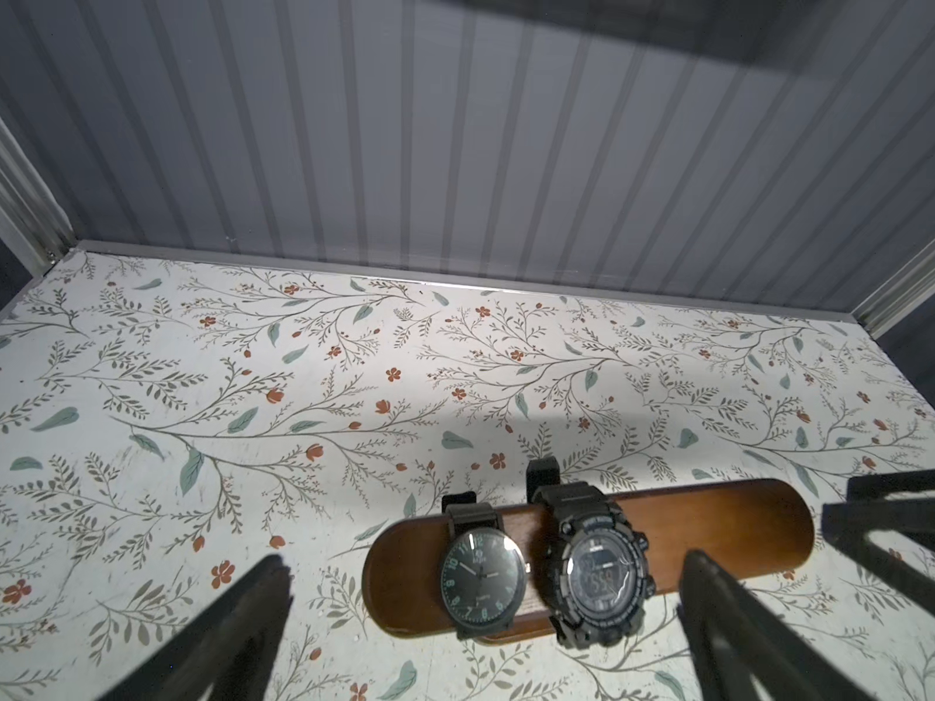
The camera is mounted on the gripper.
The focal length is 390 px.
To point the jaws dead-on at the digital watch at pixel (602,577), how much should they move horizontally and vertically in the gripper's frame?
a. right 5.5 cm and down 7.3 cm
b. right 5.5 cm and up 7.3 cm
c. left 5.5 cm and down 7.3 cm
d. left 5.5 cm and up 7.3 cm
a

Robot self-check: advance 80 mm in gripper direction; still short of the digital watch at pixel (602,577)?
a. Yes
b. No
b

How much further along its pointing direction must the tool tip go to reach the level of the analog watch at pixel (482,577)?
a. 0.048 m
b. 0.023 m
a

